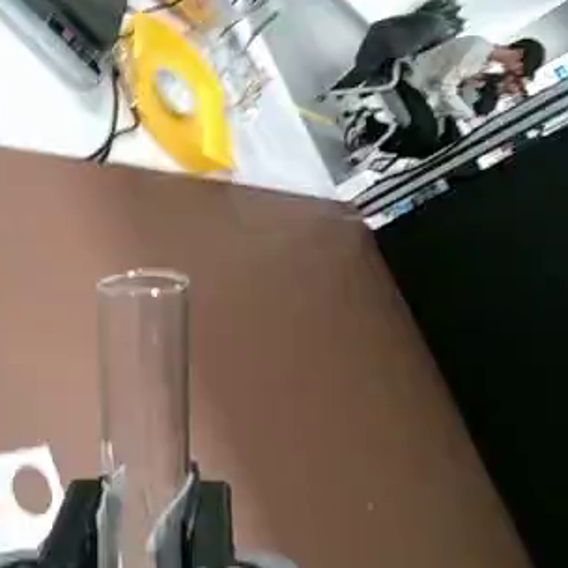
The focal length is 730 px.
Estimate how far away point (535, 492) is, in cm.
123.8
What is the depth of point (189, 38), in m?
0.982
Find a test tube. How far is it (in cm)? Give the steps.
Location: (142, 303)
Endpoints: (105, 496), (185, 495)
Span in the image = sqrt((185 - 105)^2 + (496 - 495)^2) = 80 px
Real span: about 1.6 cm
Depth = focal length * real span / span in the image = 730 * 1.6 / 80 = 14.6 cm
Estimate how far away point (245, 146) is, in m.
1.026
